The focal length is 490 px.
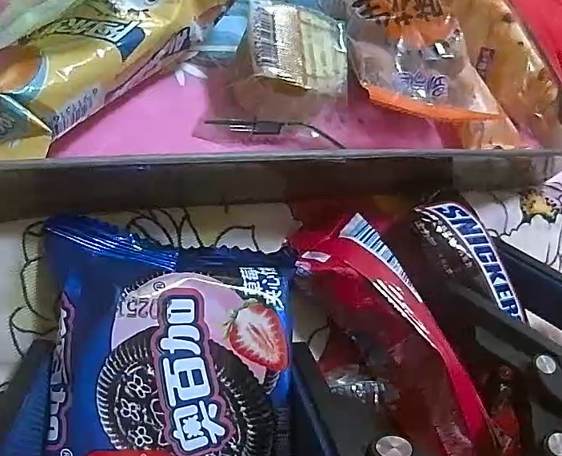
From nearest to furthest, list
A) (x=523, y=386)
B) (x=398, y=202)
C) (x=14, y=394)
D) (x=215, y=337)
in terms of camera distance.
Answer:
1. (x=14, y=394)
2. (x=215, y=337)
3. (x=523, y=386)
4. (x=398, y=202)

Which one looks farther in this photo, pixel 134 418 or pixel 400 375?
pixel 400 375

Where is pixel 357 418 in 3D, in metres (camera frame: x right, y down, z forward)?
(0.016, 0.036, 0.090)

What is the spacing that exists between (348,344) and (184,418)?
0.06 m

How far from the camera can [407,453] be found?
7.9cm

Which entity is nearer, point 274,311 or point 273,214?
point 274,311

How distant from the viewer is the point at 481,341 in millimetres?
139

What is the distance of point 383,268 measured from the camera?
13.5cm

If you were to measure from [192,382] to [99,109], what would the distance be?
7.5cm

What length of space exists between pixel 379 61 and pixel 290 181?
61 millimetres

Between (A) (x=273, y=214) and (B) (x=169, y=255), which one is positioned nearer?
(B) (x=169, y=255)

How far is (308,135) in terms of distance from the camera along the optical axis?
158mm

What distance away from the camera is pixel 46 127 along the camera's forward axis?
0.10 m

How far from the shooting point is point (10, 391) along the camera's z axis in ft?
0.27

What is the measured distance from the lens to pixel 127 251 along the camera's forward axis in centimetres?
10.5

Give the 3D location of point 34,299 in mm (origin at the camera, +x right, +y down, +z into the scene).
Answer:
(-57, 17, 104)

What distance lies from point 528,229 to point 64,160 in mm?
192

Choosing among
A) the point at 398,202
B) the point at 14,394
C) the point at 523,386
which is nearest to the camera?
the point at 14,394

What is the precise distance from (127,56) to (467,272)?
0.12 meters

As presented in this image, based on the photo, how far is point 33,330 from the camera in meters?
0.10

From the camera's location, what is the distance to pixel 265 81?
0.14 metres

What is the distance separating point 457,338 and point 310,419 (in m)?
0.08

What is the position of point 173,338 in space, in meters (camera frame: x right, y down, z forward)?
(-0.022, 0.023, 0.100)
